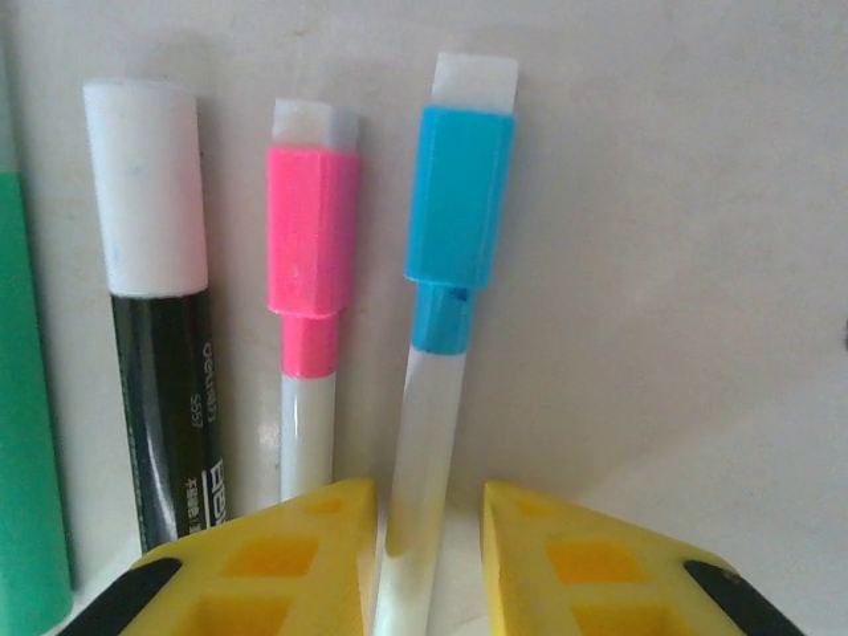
For someone facing the camera, would it be right to tell them the white cap seen at (147,186) is on their right compared to the blue cap seen at (457,199)? yes
In the horizontal range covered by the white cap seen at (147,186) and the blue cap seen at (457,199), is the white cap seen at (147,186) at the left or right end? left
